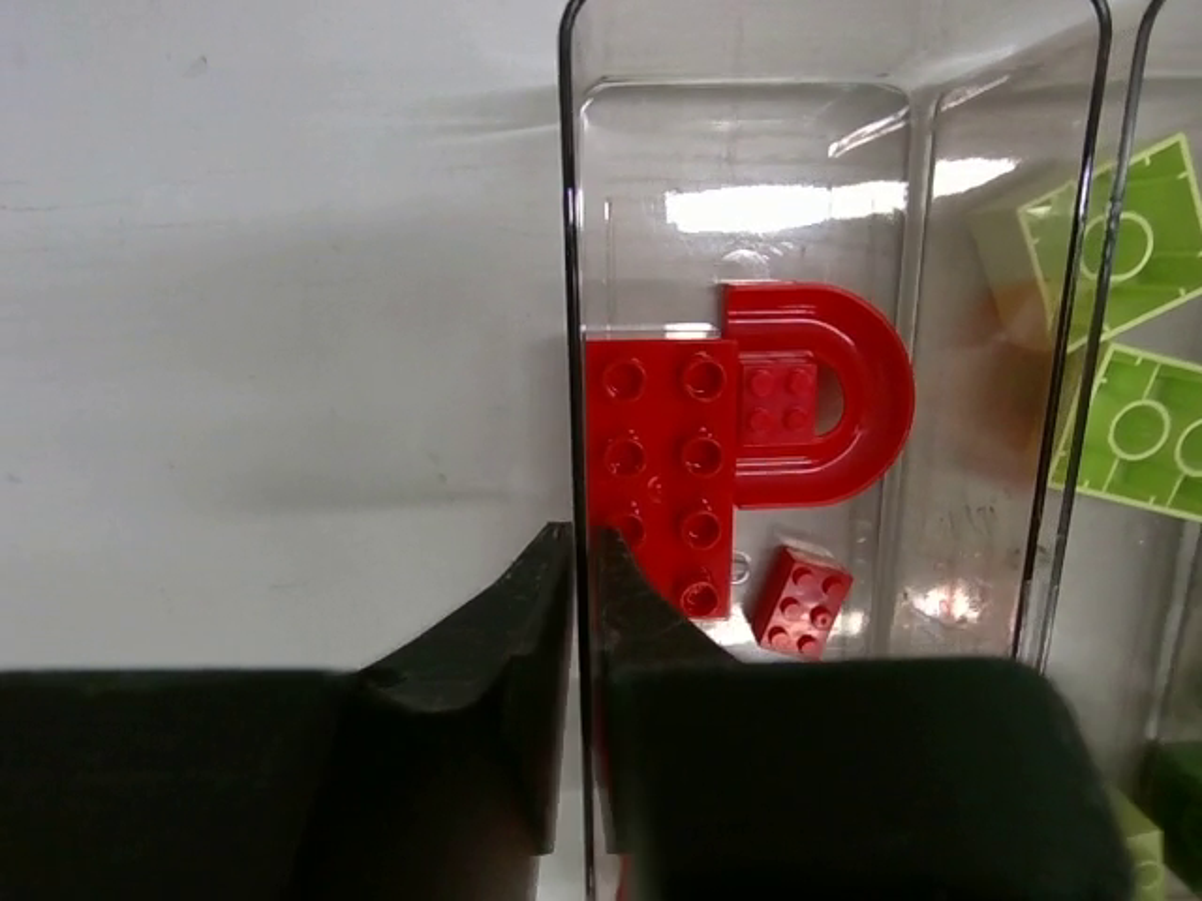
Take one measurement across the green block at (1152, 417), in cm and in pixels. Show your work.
Real size ≈ 3.2 cm
Edge pixels: (1138, 506), (1163, 358)
Size in the image = √((1163 − 1138)² + (506 − 358)²) = 150 px
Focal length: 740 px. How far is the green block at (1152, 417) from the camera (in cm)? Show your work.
Distance from the camera = focal length × real size / size in the image = 740 × 3.2 / 150 = 15.8 cm
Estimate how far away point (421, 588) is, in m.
0.184
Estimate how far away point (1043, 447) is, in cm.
17.7
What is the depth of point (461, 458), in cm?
17.6
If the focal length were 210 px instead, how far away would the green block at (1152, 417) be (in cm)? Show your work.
Distance from the camera = focal length × real size / size in the image = 210 × 3.2 / 150 = 4.5 cm
